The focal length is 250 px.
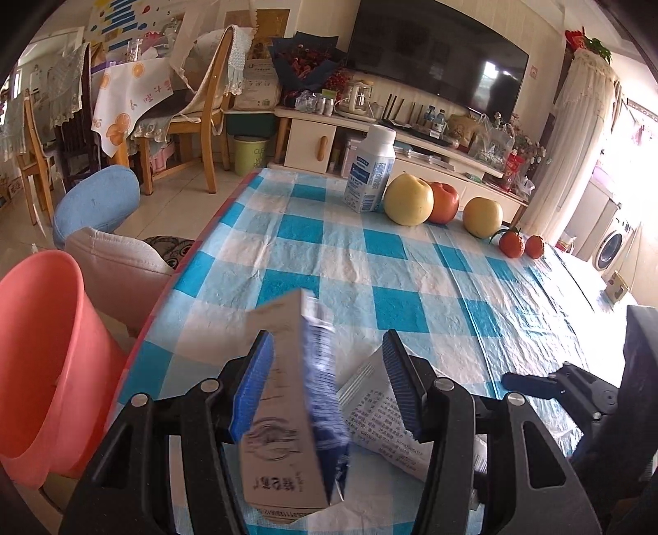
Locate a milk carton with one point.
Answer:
(287, 403)

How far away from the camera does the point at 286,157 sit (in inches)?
50.98

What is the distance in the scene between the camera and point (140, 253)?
217 millimetres

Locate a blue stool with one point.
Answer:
[95, 202]

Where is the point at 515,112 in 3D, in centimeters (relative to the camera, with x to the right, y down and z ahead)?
(135.3, -116.4, 119.1)

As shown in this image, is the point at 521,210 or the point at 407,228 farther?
the point at 521,210

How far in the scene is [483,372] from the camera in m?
0.20

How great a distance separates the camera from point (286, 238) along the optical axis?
29.7 centimetres

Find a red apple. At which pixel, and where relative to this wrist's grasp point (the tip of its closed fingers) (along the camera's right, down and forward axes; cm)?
(444, 202), offset (19.1, -15.2, 25.2)

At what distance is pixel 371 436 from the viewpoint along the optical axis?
143 millimetres

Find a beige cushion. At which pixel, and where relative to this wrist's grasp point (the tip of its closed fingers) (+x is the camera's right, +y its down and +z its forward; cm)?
[115, 263], offset (-24.2, -4.5, 7.8)

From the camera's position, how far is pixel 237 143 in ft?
4.19

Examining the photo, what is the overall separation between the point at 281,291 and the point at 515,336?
288mm

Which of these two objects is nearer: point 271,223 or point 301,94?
point 271,223

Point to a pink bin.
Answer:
[45,362]

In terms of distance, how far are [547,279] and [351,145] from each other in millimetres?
1134

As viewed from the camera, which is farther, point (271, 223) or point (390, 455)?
point (271, 223)

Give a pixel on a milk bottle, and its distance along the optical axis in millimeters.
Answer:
(370, 173), 338 millimeters

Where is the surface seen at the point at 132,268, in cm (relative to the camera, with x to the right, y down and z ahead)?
(-21.2, -0.4, 21.1)

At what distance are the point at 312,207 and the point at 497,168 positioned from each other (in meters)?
1.57

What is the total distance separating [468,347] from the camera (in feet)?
0.74

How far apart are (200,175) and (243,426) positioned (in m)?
1.66

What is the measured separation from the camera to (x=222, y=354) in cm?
17.5
